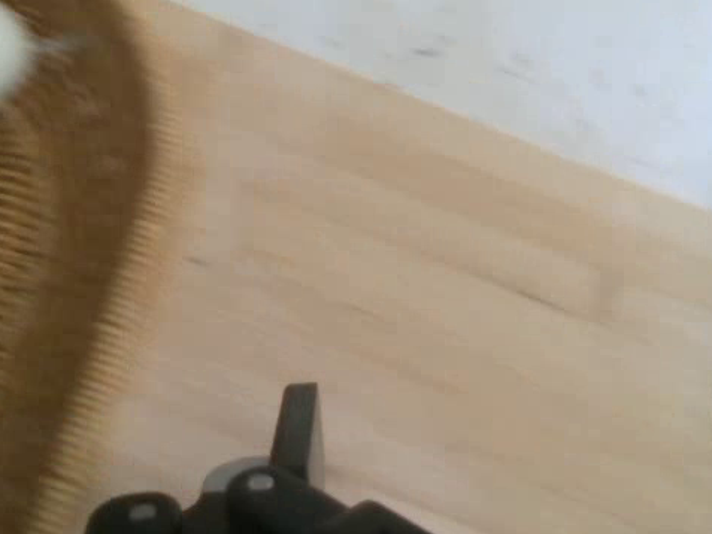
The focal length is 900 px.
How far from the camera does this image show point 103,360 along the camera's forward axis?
0.893 feet

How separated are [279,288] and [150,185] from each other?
0.288ft

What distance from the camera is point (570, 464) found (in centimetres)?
35.0

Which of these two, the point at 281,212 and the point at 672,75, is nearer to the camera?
the point at 281,212

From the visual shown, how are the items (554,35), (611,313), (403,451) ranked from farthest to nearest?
(554,35) > (611,313) > (403,451)

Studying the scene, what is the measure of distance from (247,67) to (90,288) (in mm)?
122

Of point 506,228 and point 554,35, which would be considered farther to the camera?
point 554,35

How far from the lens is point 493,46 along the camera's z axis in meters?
0.422

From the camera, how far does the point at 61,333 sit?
12.43 inches

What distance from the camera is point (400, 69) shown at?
1.345 feet

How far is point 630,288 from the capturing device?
379 mm

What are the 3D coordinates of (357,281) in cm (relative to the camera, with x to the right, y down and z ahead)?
(0.1, 0.6, 36.0)

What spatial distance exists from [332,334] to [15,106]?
0.148 m

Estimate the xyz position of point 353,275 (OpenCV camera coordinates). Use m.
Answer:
(-0.001, 0.003, 0.360)

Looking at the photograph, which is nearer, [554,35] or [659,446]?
[659,446]

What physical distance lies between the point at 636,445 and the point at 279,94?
0.203 meters

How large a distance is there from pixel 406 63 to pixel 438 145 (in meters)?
0.050

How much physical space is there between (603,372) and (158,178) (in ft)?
0.639

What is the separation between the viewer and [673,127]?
0.424m

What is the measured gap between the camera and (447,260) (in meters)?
0.369

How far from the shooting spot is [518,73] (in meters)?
0.420

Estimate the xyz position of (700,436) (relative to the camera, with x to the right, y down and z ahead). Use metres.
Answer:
(0.137, 0.067, 0.363)

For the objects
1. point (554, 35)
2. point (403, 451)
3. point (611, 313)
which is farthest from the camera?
point (554, 35)
